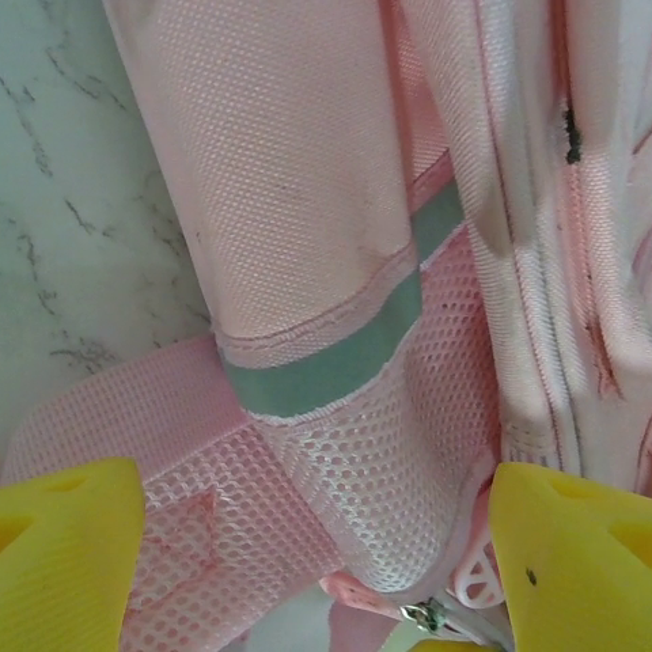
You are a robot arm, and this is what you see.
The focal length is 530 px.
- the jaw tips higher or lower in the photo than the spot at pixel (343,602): higher
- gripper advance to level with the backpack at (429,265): 42 mm
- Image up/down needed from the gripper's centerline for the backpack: up
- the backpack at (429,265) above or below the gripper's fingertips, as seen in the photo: above
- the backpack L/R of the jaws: right
